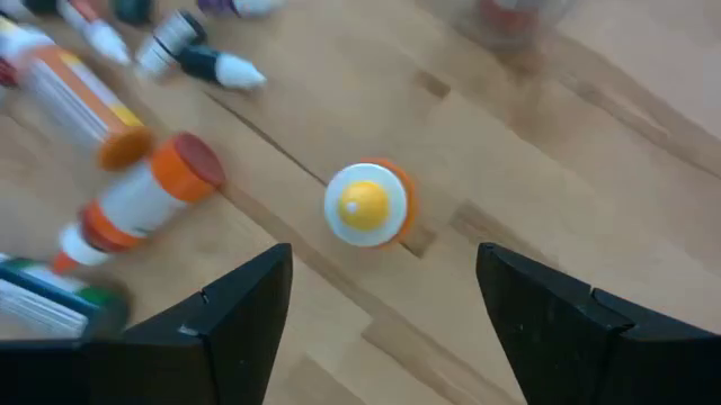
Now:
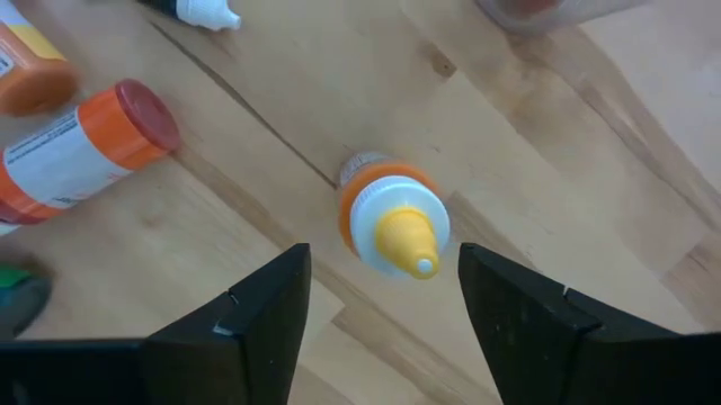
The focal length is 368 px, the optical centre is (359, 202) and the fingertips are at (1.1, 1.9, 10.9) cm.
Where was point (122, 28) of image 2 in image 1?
[184, 99]
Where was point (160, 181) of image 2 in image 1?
[210, 212]
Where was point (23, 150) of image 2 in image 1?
[112, 193]
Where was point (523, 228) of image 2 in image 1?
[543, 231]
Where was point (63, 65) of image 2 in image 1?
[143, 130]
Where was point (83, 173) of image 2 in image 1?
[153, 207]
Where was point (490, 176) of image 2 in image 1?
[499, 181]
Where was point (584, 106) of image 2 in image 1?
[585, 104]
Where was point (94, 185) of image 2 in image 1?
[161, 216]
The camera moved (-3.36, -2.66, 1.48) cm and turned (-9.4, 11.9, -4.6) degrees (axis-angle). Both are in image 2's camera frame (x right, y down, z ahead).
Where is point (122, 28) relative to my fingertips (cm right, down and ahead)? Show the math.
Match in image 1: (184, 99)
Lens distortion: small
With the camera's turn undone = (184, 99) rotated by (9.4, -11.9, 4.6) degrees = (74, -11)
Disparity in x = 74 − 122 = -48 px
Pixels from centre = 74 − 359 = -285 px
Depth = (focal length × move right − pixels from centre × move ahead) ÷ disparity = (368 × (-3.36) − (-285) × 1.48) ÷ (-48) = (-1236.48 − (-421.8)) ÷ (-48) = -814.68 ÷ (-48) = 17.0 cm
Right of the camera ≈ -11.1 cm
Down from the camera ≈ -8.1 cm
Offset = (right, down, depth) − fingertips = (-11.1, -8.1, 17.0) − (1.1, 1.9, 10.9) = (-12.2, -10.0, 6.1) cm
Is that point where the fingertips would close? no
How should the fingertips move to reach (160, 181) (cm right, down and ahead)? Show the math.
Match in image 1: (210, 212)
Lens distortion: small
With the camera's turn undone = (210, 212) rotated by (9.4, -11.9, 4.6) degrees = (111, 132)
Disparity in x = 111 − 160 = -49 px
Pixels from centre = 111 − 359 = -248 px
Depth = (focal length × move right − pixels from centre × move ahead) ÷ disparity = (368 × (-3.36) − (-248) × 1.48) ÷ (-49) = (-1236.48 − (-367.04)) ÷ (-49) = -869.44 ÷ (-49) = 17.7 cm
Right of the camera = (x − centre x) × depth ÷ focal length = (160 − 359) × 17.7 ÷ 368 = -9.6 cm
Down from the camera = (y − centre y) × depth ÷ focal length = (181 − 202) × 17.7 ÷ 368 = -1.0 cm
Offset = (right, down, depth) − fingertips = (-9.6, -1.0, 17.7) − (1.1, 1.9, 10.9) = (-10.7, -2.9, 6.8) cm
Is that point where the fingertips would close? no
